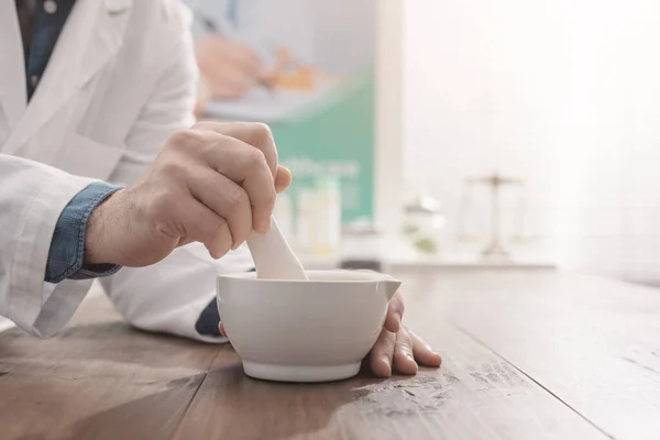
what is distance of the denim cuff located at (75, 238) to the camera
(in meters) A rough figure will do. Roughly 0.86 meters.
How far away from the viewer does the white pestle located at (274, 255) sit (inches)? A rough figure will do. Roughly 34 inches.
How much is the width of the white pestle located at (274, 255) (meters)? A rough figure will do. Roughly 0.03 meters.
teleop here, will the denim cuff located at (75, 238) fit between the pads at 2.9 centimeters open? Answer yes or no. No.
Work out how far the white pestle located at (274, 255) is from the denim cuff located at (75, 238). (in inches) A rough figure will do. Roughly 5 inches.
